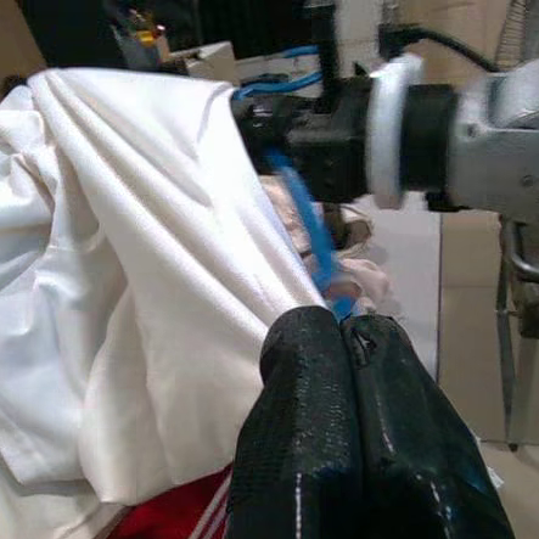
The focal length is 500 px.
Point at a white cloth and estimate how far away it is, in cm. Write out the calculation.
Position in the image: (104, 267)
Opposite edges: (112, 71), (112, 520)
Apparent size = 520 - 71 = 449 px
True size ≈ 20.6 cm
Distance = focal length × true size / apparent size = 500 × 20.6 / 449 = 22.9 cm
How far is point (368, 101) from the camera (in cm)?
20.9
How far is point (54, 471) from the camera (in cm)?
21.1
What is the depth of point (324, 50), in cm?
21.3
